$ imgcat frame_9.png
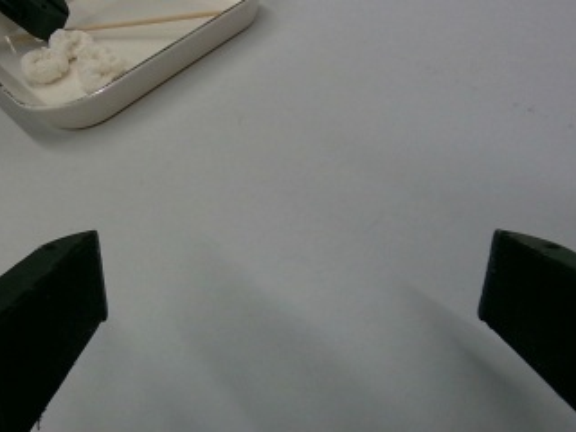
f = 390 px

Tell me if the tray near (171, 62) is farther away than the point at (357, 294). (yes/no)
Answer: yes
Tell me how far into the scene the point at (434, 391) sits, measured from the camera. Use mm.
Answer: The depth of the point at (434, 391) is 103 millimeters.
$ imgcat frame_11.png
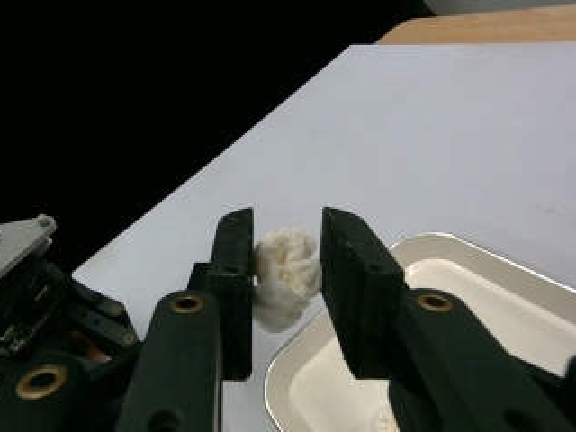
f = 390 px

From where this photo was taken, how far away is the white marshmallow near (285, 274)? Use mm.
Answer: The white marshmallow near (285, 274) sits 90 millimeters from the camera.
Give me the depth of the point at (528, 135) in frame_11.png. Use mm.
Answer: Seen from the camera, the point at (528, 135) in frame_11.png lies at a depth of 296 millimeters.
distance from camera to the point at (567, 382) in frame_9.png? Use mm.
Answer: Measured from the camera, the point at (567, 382) in frame_9.png is 74 millimeters away.
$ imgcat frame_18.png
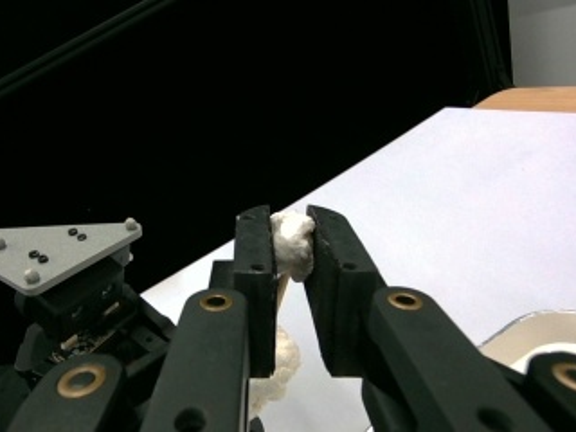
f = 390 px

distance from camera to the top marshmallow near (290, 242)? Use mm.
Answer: The z-distance from the camera to the top marshmallow near (290, 242) is 99 millimeters.
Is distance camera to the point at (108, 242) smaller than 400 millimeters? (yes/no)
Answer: yes
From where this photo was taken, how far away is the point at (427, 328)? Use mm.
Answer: The camera is separated from the point at (427, 328) by 65 millimeters.
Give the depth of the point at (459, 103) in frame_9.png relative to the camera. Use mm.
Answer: The point at (459, 103) in frame_9.png lies at roughly 169 millimeters from the camera.
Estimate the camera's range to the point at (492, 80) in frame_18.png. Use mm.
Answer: Looking through the camera, the point at (492, 80) in frame_18.png is about 1397 millimeters away.
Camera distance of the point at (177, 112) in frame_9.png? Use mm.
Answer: Along the camera's viewing axis, the point at (177, 112) in frame_9.png is 180 millimeters out.
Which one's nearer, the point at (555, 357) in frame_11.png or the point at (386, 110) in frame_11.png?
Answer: From the camera's viewpoint, the closer of the point at (555, 357) in frame_11.png and the point at (386, 110) in frame_11.png is the point at (555, 357) in frame_11.png.
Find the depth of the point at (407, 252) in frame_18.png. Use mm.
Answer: The estimated depth of the point at (407, 252) in frame_18.png from the camera is 334 millimeters.
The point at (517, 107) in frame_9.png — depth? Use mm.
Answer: The point at (517, 107) in frame_9.png appears at a camera distance of 165 millimeters.
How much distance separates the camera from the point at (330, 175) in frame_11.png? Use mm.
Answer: The range from the camera to the point at (330, 175) in frame_11.png is 376 millimeters.
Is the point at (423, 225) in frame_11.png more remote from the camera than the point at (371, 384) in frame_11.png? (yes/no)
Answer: yes
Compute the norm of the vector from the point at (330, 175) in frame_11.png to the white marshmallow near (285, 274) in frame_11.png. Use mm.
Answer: As the crow flies, the point at (330, 175) in frame_11.png to the white marshmallow near (285, 274) in frame_11.png is 294 millimeters.
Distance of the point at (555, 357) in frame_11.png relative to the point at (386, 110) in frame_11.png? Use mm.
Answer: A string stretched from the point at (386, 110) in frame_11.png to the point at (555, 357) in frame_11.png would measure 280 millimeters.
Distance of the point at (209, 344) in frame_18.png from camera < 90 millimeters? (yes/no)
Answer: yes
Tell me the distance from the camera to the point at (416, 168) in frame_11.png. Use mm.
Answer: The point at (416, 168) in frame_11.png lies at roughly 327 millimeters from the camera.
